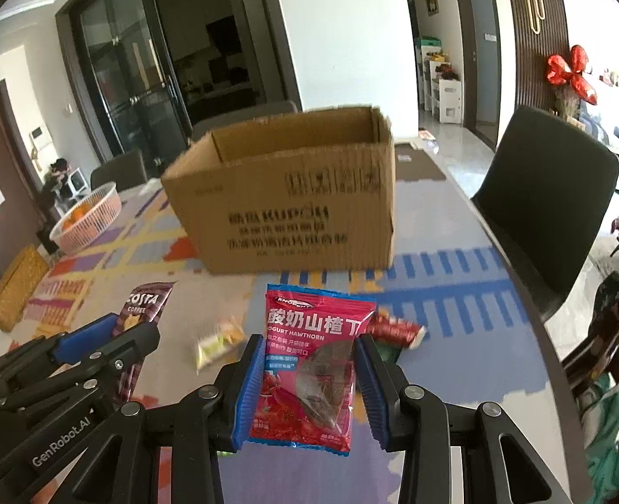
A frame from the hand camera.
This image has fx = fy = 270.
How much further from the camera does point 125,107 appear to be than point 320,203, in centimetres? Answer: 111.4 centimeters.
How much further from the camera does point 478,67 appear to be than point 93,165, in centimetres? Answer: 68.6 centimeters.
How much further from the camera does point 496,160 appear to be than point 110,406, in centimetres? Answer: 53.3 centimeters.
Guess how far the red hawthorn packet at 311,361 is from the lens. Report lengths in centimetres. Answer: 11.3 centimeters.
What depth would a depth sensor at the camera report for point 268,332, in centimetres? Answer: 12.0 centimeters.
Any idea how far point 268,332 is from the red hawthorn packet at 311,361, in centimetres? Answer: 2.4 centimeters.
